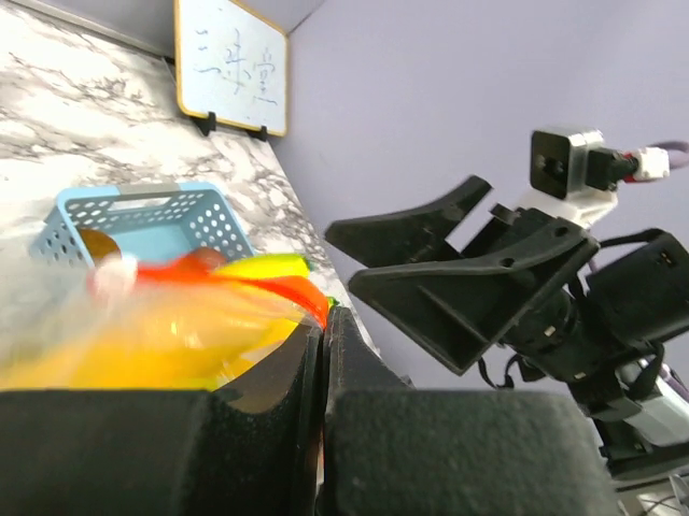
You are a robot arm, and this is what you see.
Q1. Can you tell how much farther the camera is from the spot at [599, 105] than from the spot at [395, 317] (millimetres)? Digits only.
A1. 441

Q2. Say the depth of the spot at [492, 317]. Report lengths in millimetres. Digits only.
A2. 226

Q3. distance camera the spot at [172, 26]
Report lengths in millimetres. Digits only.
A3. 702

